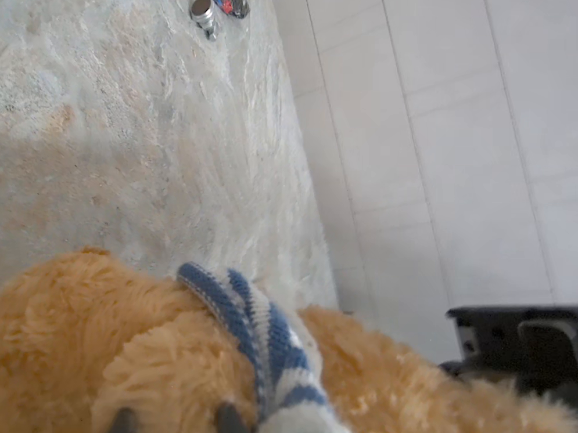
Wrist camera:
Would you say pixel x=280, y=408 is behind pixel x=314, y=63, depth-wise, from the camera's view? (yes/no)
no
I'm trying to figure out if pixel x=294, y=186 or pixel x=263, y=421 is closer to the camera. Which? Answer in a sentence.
The nearer one is pixel x=263, y=421.
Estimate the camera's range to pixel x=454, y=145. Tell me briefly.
Depth: 758 millimetres.
